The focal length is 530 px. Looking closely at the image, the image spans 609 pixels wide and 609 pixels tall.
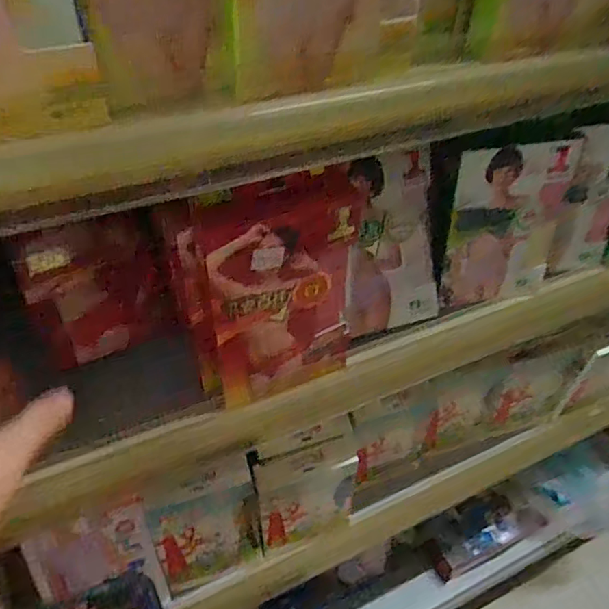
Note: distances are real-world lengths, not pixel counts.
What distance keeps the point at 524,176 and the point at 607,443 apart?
2.615 feet

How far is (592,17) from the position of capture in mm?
366

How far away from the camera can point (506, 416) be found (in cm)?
76.5

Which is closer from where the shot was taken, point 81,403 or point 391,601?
point 81,403

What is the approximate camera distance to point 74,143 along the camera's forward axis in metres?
0.272

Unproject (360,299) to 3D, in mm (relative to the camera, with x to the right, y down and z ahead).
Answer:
(51, -5, 488)

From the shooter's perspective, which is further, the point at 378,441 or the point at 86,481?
the point at 378,441

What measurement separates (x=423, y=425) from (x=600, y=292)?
16.29 inches

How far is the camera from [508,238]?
0.515 m

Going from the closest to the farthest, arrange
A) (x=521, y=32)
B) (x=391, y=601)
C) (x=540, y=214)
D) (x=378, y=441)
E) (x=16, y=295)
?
(x=521, y=32)
(x=16, y=295)
(x=540, y=214)
(x=378, y=441)
(x=391, y=601)

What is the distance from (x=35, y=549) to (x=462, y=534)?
723mm

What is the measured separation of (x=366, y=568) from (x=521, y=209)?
734 millimetres

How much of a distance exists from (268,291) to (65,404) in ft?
0.491

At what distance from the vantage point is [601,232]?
0.564 m

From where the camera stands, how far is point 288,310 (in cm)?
40.1

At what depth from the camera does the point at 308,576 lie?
36.42 inches

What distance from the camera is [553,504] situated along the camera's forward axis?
1014mm

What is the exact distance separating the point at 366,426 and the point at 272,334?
0.250m

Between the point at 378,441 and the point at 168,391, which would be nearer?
the point at 168,391

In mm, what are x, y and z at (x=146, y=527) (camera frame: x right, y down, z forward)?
(-168, 236, 563)

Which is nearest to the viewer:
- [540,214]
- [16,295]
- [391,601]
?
[16,295]

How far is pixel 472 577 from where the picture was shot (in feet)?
3.390

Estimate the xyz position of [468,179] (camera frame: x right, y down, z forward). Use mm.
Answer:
(144, -110, 467)
